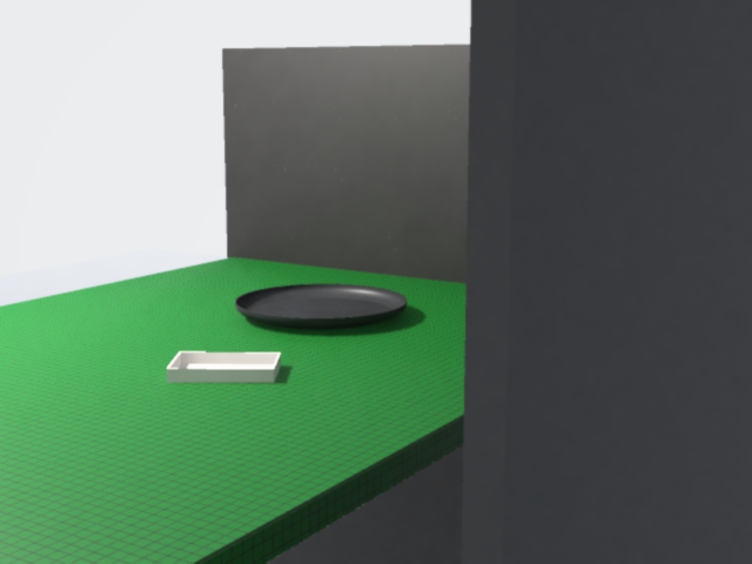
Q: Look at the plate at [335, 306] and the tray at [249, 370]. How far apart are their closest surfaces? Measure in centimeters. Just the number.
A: 14
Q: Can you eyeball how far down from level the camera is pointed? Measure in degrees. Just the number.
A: 11
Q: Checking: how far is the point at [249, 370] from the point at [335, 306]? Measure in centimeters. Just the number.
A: 36
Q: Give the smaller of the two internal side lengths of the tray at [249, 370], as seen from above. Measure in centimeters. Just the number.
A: 6
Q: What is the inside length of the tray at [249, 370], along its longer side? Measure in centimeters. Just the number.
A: 11
